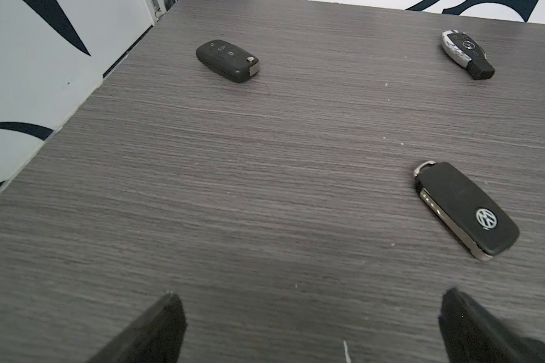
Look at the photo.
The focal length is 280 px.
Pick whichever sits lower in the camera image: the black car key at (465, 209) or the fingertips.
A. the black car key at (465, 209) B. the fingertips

B

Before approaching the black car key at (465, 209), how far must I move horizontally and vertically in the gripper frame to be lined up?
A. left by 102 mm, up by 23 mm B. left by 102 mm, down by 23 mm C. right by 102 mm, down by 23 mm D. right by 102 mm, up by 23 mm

C

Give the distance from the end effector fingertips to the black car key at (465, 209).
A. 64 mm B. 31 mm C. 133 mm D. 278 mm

C

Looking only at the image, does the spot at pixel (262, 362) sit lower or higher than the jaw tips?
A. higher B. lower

B

